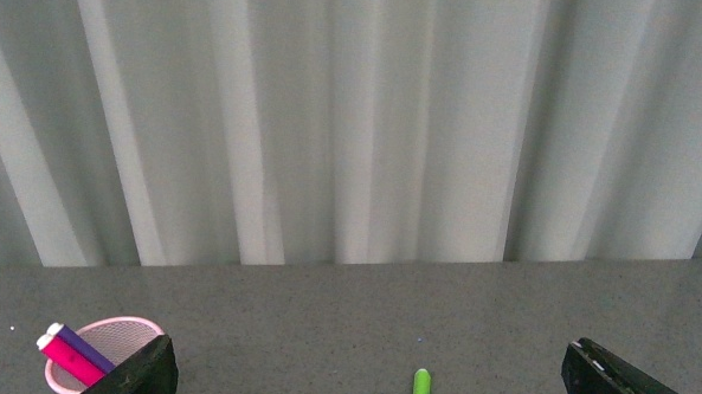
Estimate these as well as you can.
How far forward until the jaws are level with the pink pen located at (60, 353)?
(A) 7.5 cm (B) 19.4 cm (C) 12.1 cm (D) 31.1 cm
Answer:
(B)
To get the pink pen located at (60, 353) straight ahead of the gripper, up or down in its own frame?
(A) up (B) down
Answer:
(B)
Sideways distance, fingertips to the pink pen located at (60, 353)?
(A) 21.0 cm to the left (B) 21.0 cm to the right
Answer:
(A)
